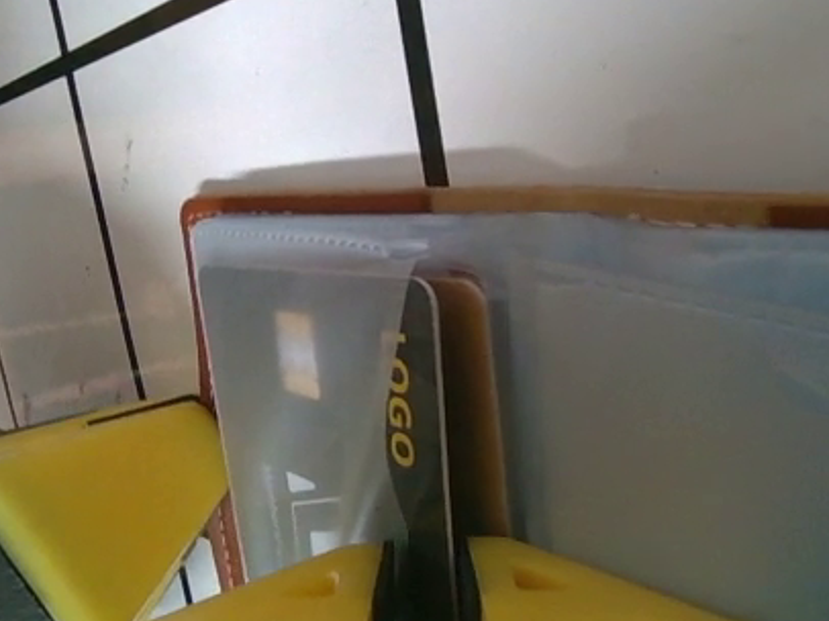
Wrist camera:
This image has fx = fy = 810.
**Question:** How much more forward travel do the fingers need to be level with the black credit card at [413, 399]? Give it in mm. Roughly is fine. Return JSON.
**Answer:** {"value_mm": 8}

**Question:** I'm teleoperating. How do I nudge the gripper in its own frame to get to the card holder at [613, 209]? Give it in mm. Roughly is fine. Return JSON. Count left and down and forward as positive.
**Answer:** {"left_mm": -18, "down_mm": -43, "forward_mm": 7}

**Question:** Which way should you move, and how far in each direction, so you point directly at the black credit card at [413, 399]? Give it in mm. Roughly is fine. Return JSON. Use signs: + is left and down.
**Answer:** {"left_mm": 1, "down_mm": -20}

